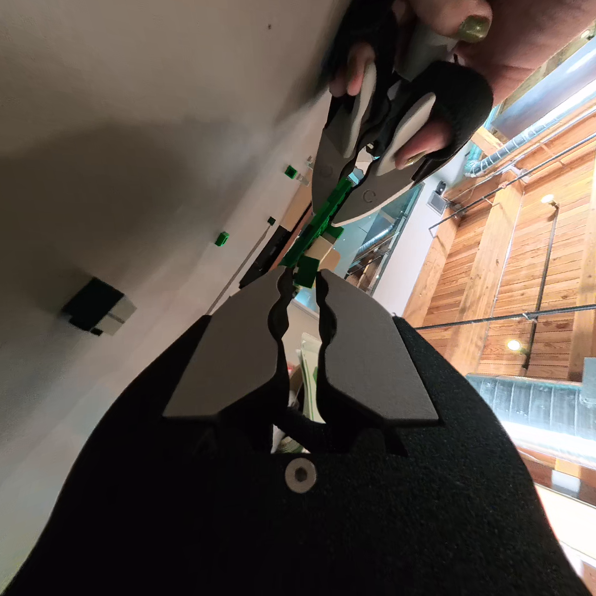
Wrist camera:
viewer distance to the surface at (551, 177) (cm) = 390.4
farther of the surface at (529, 52) and the surface at (94, 107) = surface at (529, 52)
distance camera to the surface at (221, 427) (cm) = 6.3
